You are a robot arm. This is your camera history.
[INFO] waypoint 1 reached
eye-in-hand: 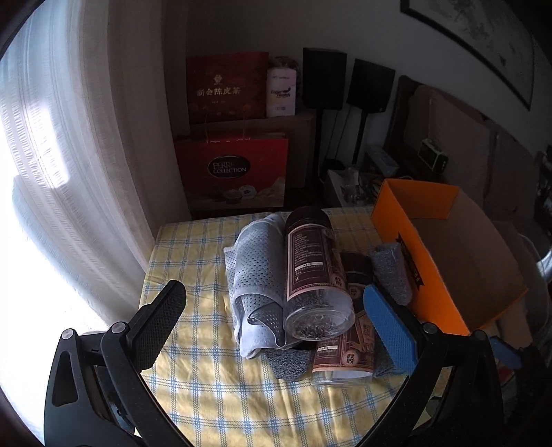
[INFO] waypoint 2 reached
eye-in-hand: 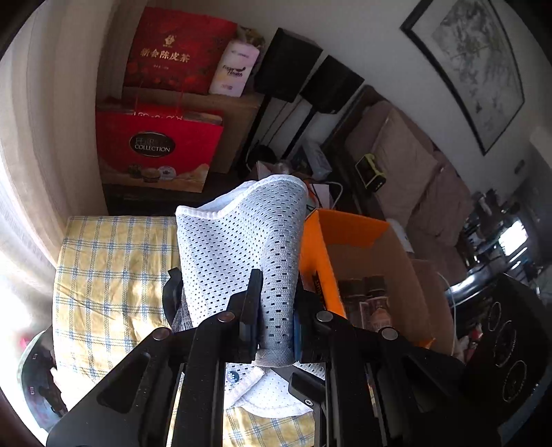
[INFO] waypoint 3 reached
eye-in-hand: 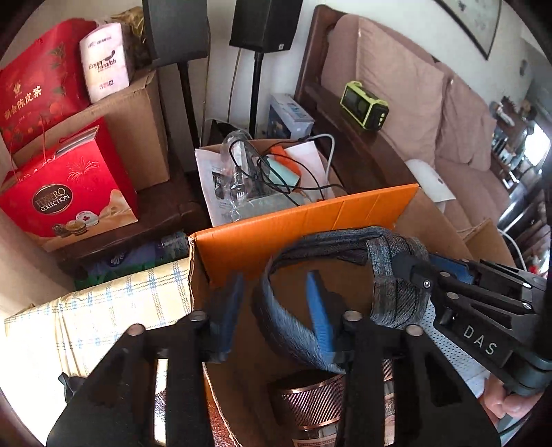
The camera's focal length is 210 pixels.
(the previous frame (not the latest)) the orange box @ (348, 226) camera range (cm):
41
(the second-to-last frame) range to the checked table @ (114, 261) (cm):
24
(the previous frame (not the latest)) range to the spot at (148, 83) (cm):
36
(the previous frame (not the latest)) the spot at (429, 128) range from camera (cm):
103
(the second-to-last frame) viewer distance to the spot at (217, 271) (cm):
13
